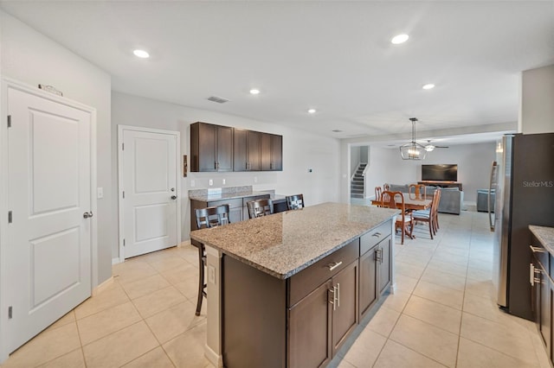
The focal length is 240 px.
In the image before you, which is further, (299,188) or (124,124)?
(299,188)

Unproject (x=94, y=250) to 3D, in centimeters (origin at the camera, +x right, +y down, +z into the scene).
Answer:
(-200, 74, 260)

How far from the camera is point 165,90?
3354 millimetres

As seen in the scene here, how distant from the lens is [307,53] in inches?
90.9

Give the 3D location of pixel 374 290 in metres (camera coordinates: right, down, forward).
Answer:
(0.90, 0.99, 2.19)

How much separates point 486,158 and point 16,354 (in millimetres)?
13021

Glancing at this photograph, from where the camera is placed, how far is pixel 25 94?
73.9 inches

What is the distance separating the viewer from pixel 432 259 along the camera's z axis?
12.0ft

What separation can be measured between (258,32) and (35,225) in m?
2.47

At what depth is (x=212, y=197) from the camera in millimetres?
4312

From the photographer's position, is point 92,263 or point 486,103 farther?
point 486,103

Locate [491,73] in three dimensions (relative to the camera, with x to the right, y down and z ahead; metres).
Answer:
(2.48, -1.28, 2.74)

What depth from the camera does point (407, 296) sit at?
2594 mm

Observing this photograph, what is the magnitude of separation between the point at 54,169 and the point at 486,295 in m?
4.55

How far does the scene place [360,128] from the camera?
20.4 ft

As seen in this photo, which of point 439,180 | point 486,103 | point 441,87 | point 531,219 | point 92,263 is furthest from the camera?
point 439,180

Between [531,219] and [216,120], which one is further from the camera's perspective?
[216,120]

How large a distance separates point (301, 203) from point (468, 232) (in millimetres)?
4208

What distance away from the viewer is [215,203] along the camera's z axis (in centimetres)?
395

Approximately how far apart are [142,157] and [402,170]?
11449 millimetres

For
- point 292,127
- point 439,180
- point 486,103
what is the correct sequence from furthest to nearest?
point 439,180
point 292,127
point 486,103

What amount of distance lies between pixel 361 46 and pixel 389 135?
5674 mm

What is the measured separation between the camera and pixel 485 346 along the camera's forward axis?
1.86 meters
